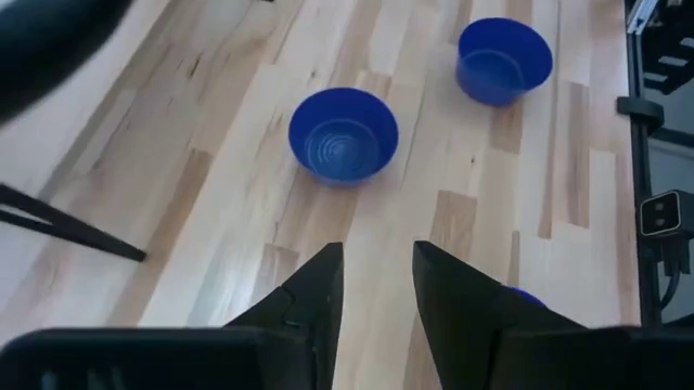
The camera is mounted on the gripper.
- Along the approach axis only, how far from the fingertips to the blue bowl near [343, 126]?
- 0.352 m.
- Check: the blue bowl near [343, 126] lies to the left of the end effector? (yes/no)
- Yes.
